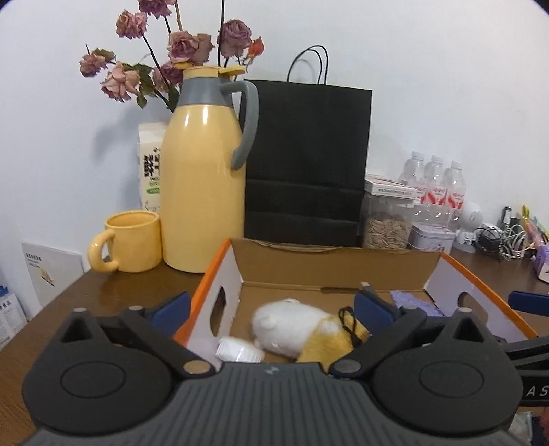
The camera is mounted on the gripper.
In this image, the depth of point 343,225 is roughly 0.494 m.
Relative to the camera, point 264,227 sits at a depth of 0.506 m.
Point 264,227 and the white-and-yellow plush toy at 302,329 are 0.315 m apart.
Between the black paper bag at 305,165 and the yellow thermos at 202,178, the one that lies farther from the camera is the black paper bag.
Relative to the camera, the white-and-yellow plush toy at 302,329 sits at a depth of 0.206 m.
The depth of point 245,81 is 0.301 m.
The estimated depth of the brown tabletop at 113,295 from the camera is 0.295 m.
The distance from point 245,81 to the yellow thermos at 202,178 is 0.146 m.
